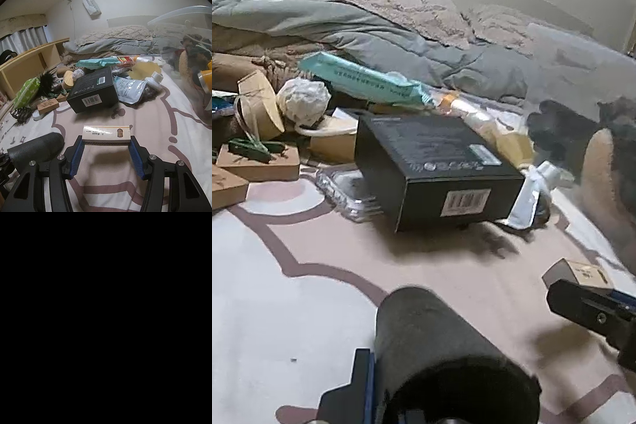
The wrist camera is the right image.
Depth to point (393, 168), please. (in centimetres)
The depth is 23.2 cm.
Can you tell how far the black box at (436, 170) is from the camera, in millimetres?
It's 232 mm away.
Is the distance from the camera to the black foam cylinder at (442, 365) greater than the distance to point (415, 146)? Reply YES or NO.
NO
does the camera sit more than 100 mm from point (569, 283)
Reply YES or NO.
YES
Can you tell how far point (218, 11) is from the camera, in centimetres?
62.7 cm, roughly.
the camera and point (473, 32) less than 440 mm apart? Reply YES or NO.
NO
